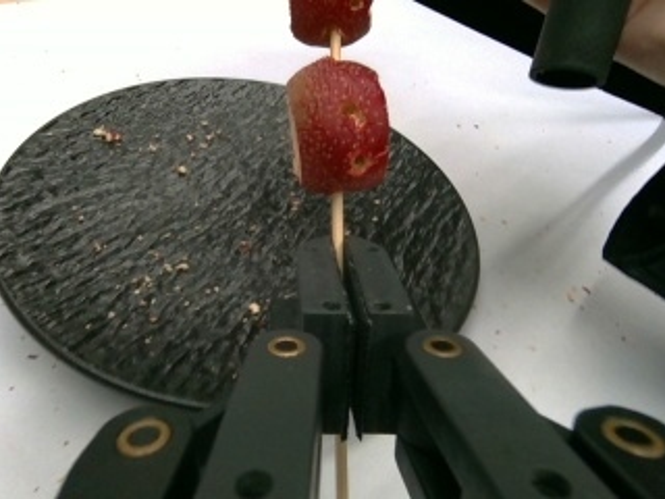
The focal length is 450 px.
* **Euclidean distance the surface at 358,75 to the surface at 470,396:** 6.5 cm.
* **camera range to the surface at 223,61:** 33.3 cm.
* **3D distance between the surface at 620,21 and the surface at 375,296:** 13.5 cm.
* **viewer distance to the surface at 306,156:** 9.4 cm.
